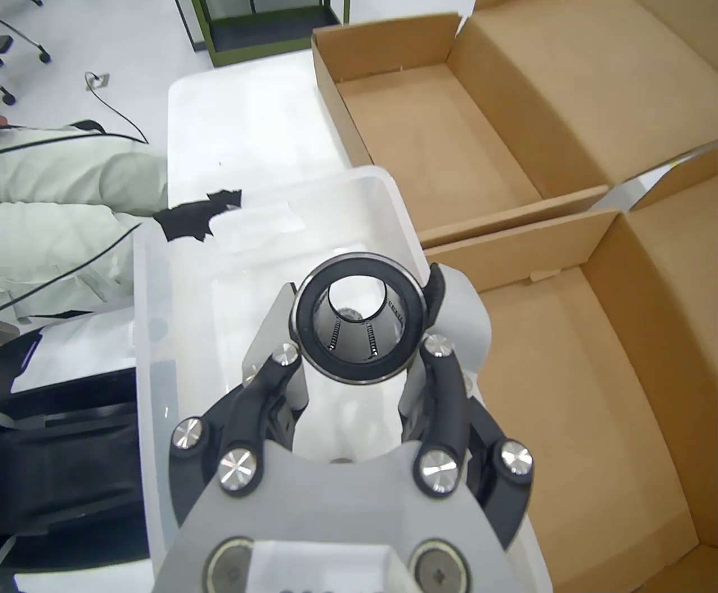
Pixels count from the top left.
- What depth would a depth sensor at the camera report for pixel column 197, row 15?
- 102.3 cm.
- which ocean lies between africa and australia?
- the indian ocean lies between africa and australia.
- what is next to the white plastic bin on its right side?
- an open cardboard box is next to the bin on its right.
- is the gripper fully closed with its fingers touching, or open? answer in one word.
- open
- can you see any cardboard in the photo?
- yes, on the right side
